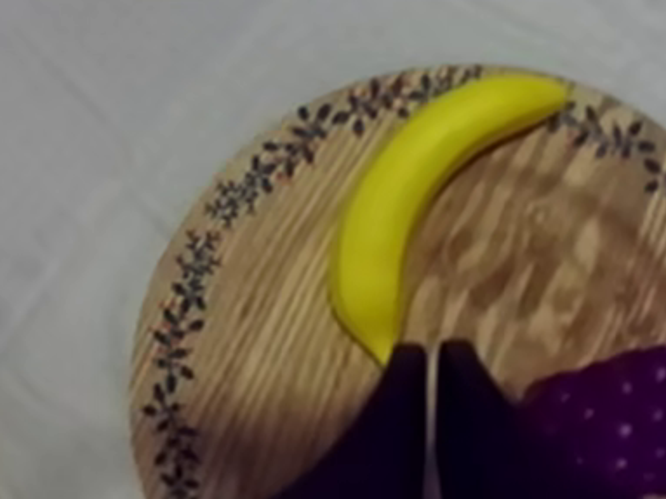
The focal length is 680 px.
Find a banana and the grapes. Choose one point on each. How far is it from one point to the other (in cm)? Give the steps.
Banana: at (411, 195), depth ≈ 30.0 cm
Grapes: at (656, 423), depth ≈ 25.6 cm
Difference in the image plane ≈ 13.8 cm
Depth difference = 30.0 − 25.6 = 4.4 cm
Distance = √(difference in the image plane² + depth difference²) = √(13.8² + 4.4²) = 14.5 cm
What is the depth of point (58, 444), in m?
0.312
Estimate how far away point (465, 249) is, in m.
0.329
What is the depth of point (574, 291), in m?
0.320
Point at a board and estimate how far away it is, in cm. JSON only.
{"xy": [228, 362], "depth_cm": 31.2}
